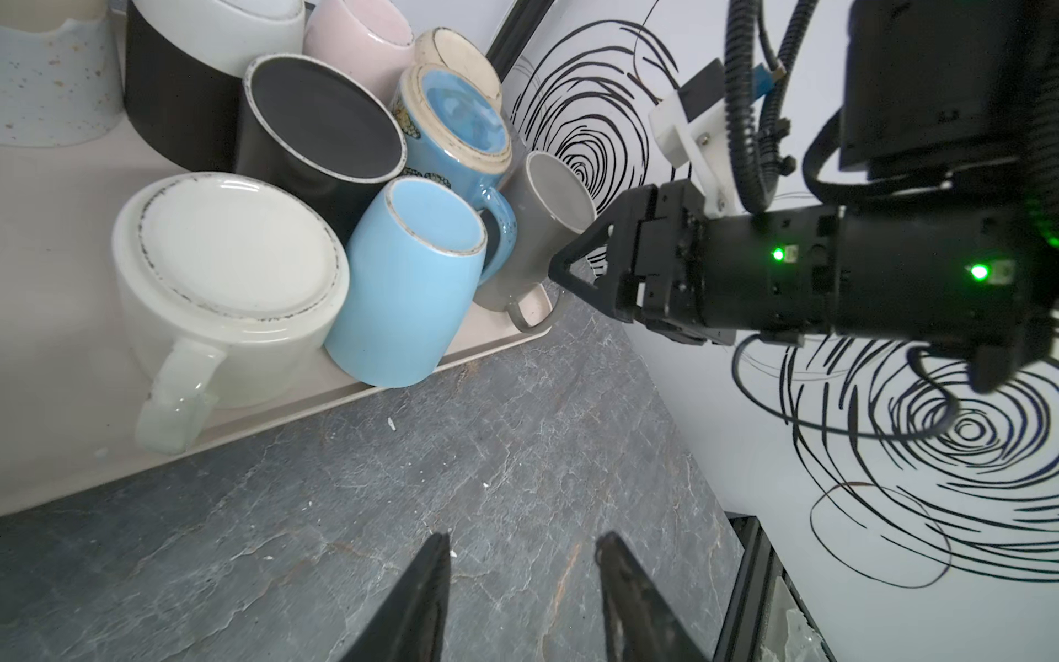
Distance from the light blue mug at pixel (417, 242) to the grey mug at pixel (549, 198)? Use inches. about 5.0 inches
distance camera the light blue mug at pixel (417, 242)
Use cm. about 17.8 centimeters
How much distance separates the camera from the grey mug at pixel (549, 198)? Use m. about 0.271 meters
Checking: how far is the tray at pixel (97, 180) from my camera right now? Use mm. about 203 millimeters
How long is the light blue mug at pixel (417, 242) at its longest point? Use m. about 0.119 meters
